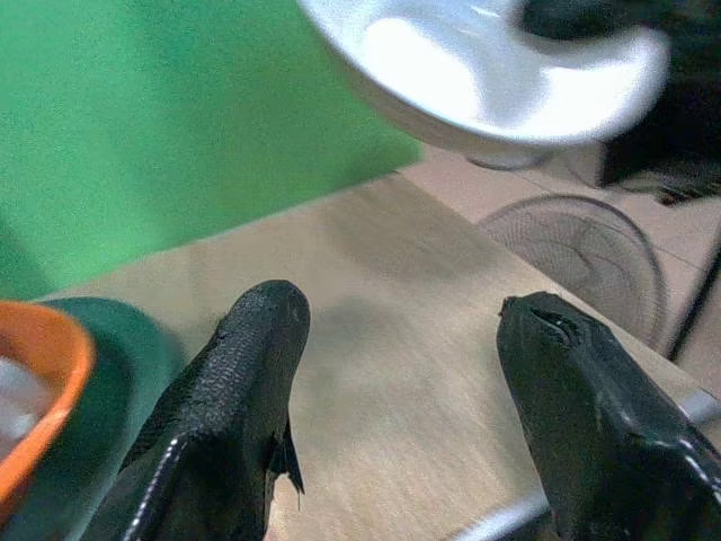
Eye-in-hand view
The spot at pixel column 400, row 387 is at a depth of 25.3 cm.
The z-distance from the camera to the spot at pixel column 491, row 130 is 14.3 cm.
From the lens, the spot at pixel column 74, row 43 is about 31.0 cm away.
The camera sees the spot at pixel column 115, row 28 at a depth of 31.4 cm.
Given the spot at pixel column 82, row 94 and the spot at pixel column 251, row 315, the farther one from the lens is the spot at pixel column 82, row 94.
